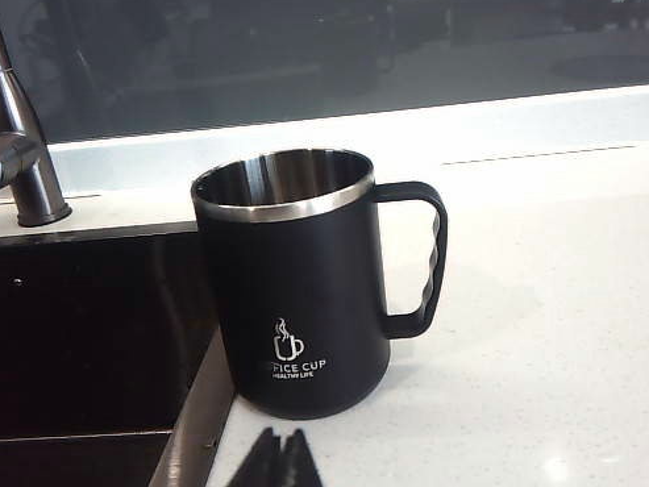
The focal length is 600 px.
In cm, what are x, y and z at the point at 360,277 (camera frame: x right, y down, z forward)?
(1.5, 1.5, 26.0)

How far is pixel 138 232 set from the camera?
0.519 m

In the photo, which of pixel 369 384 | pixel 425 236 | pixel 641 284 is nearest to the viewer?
pixel 369 384

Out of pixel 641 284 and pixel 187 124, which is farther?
pixel 187 124

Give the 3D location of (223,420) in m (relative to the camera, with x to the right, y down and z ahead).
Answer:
(-0.048, 0.084, 0.290)

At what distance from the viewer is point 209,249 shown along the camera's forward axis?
26.1 centimetres

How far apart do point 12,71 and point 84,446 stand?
355 mm

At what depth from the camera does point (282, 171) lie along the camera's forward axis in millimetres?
302

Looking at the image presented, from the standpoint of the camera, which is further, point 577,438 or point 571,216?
point 571,216

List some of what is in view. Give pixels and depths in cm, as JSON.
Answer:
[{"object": "faucet", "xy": [26, 155], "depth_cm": 54.5}, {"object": "mug", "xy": [295, 290], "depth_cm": 24.9}]

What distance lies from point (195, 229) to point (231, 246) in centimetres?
26.8

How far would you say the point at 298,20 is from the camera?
574mm

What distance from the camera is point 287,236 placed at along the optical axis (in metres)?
0.238

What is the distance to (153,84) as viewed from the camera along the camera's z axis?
60.9cm

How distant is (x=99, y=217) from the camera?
0.574 m

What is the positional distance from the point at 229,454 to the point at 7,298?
36.4 cm

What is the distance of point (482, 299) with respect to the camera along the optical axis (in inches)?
14.26

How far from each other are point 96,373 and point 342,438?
369 mm
